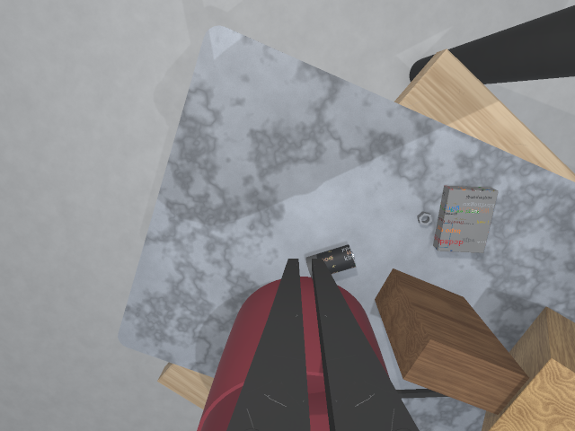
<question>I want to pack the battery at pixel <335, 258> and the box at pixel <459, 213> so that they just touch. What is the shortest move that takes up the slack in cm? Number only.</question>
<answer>9</answer>
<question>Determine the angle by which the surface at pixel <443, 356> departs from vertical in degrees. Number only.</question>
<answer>90</answer>
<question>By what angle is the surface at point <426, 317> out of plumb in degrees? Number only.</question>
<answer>0</answer>
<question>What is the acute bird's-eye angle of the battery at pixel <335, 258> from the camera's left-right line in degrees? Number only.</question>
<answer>20</answer>
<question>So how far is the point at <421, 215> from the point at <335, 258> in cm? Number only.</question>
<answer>10</answer>
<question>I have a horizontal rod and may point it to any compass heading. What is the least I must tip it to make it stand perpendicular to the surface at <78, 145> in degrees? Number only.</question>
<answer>90</answer>
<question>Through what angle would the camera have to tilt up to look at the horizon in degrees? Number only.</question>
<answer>71</answer>
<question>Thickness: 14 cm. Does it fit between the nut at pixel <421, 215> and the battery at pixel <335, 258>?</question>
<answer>no</answer>
